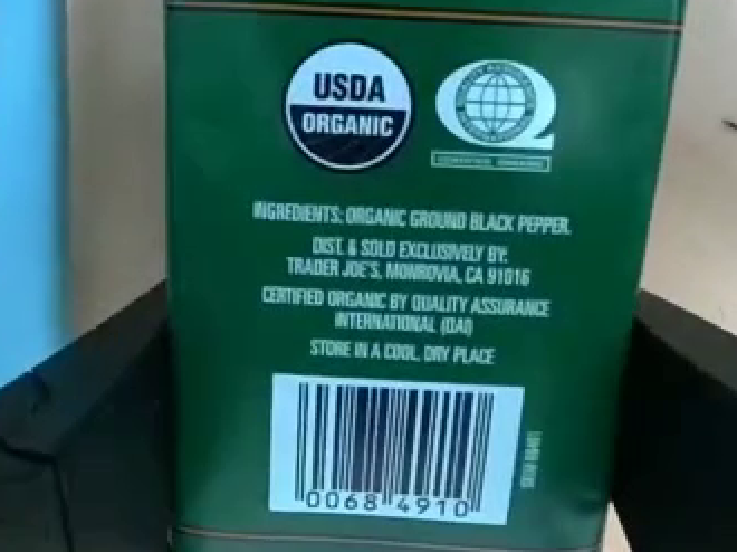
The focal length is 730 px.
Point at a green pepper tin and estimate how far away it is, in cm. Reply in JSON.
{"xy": [420, 50], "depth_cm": 7.3}
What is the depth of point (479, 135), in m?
0.07
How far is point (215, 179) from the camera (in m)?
0.08
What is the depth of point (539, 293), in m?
0.08
